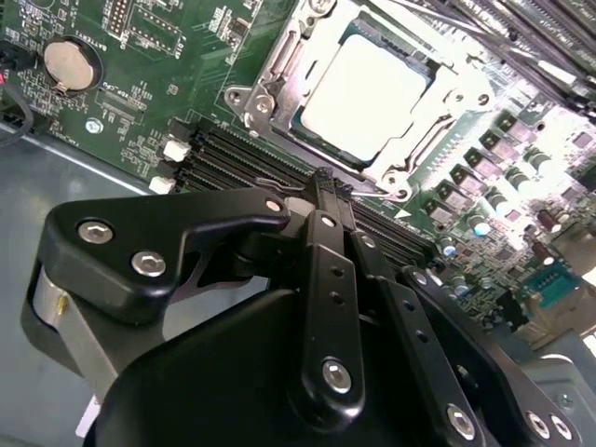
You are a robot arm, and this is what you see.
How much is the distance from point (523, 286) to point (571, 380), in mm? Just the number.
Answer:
57
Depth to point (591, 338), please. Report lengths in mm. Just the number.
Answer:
187
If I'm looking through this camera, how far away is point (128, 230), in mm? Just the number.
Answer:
77
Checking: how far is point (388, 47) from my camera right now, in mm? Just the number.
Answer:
147
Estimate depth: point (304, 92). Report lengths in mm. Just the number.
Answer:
155
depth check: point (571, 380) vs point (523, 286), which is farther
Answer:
point (523, 286)
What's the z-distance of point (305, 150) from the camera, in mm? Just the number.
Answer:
175
